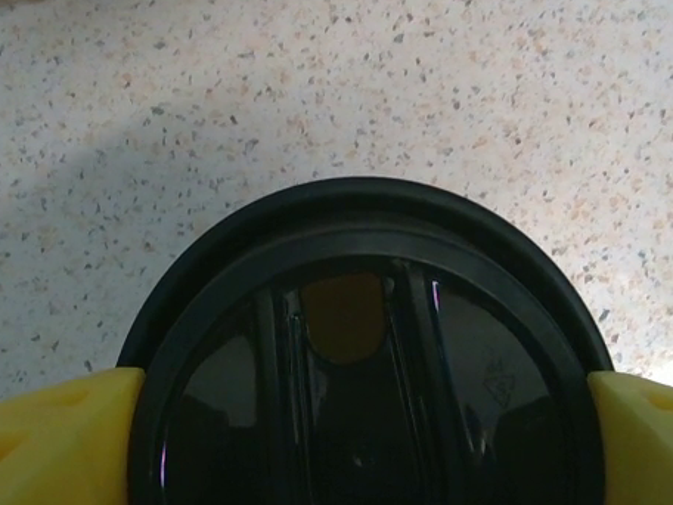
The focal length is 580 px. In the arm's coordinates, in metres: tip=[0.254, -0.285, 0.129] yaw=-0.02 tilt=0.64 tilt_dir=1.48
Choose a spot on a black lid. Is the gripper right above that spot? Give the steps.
Black lid: pixel (368, 356)
Where the gripper would land: (364, 400)
Gap right in the picture: about 0.001 m
Gap up in the picture: about 0.007 m
Picture right, in the arm's axes = (cos(yaw), sin(yaw)) = (cos(-0.02), sin(-0.02)) = (1.000, -0.020)
Picture up, in the arm's axes = (-sin(yaw), cos(yaw)) = (0.020, 1.000)
Move = gap right * picture right + gap up * picture up = 0.001 * (1.000, -0.020) + 0.007 * (0.020, 1.000) = (0.001, 0.007) m
Goal = tip + move = (0.254, -0.285) + (0.001, 0.007) = (0.255, -0.278) m
Distance to move = sqrt(0.001^2 + 0.007^2) = 0.007 m
Lined up (within 0.02 m)? 0.007 < 0.02, so yes
